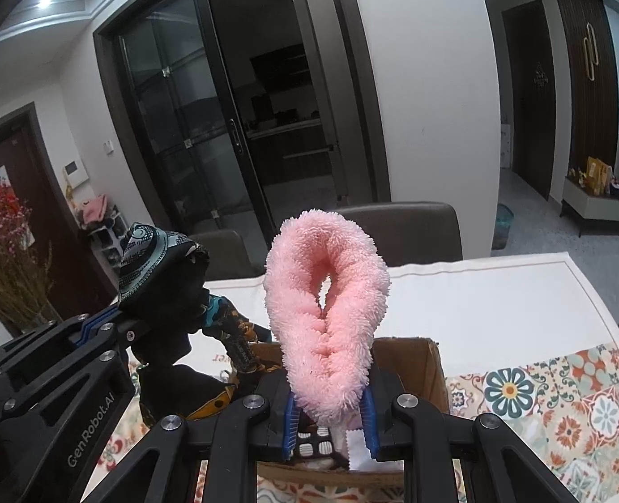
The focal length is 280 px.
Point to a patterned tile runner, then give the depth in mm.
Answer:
[548, 398], 261 mm

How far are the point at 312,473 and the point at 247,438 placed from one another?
199 mm

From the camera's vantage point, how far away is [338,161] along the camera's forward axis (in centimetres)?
157.9

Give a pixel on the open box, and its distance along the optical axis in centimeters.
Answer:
(414, 358), 29.4 centimeters

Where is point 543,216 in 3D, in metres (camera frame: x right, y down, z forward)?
(2.107, -0.384, 1.831)

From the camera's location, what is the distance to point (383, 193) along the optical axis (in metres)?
1.37

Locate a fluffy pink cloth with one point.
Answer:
(329, 309)

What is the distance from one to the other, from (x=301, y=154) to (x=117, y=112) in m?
2.35

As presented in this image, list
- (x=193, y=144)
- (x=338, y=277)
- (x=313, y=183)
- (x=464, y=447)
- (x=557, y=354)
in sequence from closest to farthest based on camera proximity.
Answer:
1. (x=464, y=447)
2. (x=338, y=277)
3. (x=557, y=354)
4. (x=193, y=144)
5. (x=313, y=183)

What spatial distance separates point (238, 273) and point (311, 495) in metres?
0.60

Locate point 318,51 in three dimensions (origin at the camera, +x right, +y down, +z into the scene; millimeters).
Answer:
(26, -1090, 1209)

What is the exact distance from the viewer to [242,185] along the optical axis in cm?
164.6

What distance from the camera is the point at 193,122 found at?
143.8cm

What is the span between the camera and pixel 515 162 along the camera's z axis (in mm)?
2648

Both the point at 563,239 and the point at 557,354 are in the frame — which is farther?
the point at 563,239

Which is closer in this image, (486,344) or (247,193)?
(486,344)

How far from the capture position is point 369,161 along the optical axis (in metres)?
1.36

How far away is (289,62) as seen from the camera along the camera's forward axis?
277.2cm

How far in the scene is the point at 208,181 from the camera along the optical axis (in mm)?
1672

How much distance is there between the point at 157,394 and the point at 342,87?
1501mm

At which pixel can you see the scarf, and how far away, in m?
(159, 259), 0.123 m
